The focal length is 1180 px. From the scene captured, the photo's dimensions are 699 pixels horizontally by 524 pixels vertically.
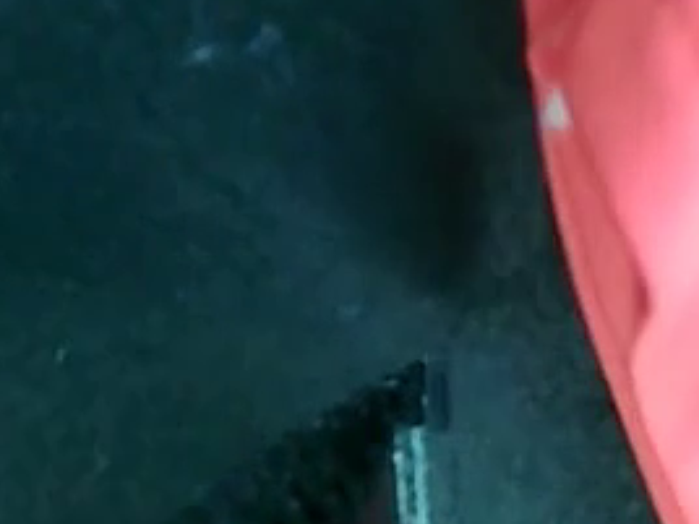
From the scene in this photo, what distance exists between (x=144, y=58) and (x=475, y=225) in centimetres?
4.1

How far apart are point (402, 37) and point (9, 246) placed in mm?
54

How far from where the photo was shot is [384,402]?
122 mm

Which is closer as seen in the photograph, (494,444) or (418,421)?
(418,421)

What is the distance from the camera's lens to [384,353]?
0.148 metres

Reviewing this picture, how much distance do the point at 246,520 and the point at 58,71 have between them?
0.057 m

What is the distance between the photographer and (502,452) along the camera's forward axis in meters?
0.153

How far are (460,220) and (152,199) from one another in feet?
0.117

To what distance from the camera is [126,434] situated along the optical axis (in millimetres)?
158

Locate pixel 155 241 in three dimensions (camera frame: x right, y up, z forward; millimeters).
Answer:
(-23, 3, 143)

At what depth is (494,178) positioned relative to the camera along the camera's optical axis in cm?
13.4

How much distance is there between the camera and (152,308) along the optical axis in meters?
0.148

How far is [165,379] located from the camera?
0.502 feet

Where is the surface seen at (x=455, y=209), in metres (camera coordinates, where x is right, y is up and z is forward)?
(0.012, 0.006, 0.137)

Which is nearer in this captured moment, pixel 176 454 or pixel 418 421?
pixel 418 421

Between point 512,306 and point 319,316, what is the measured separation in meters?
0.023

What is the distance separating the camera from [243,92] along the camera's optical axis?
13.3 cm

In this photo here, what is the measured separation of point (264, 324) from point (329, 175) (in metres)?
0.022

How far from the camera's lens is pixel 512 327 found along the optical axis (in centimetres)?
14.4

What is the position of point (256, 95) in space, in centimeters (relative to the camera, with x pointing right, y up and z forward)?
(-1.0, 1.9, 13.3)
